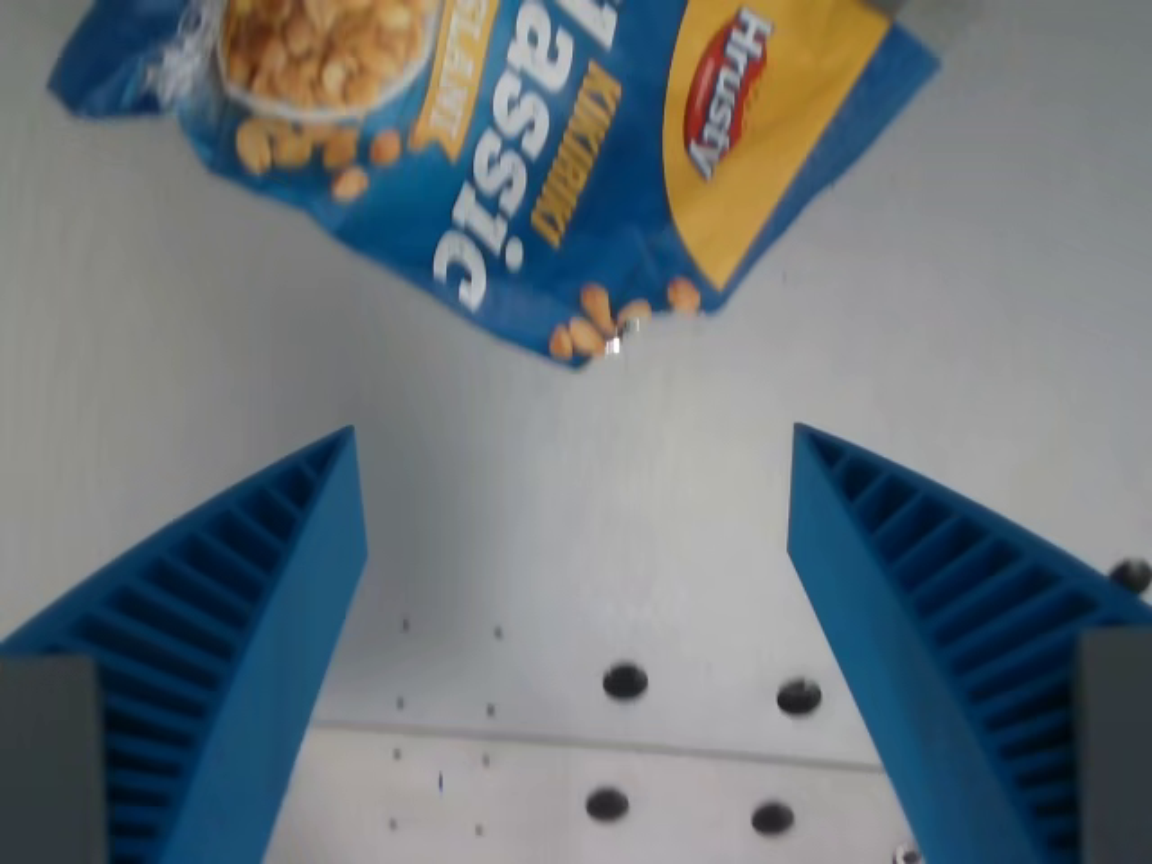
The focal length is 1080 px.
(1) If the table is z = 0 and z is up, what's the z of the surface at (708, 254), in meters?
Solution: It's 0.034 m up.
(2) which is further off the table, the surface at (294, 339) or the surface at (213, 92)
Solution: It's the surface at (213, 92).
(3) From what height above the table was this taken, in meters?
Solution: The camera is at 0.361 m.
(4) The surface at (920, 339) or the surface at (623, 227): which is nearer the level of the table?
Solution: It's the surface at (920, 339).
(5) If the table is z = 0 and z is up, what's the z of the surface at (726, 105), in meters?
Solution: Its height is 0.027 m.
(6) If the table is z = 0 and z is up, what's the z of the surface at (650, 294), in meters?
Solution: It's 0.032 m up.
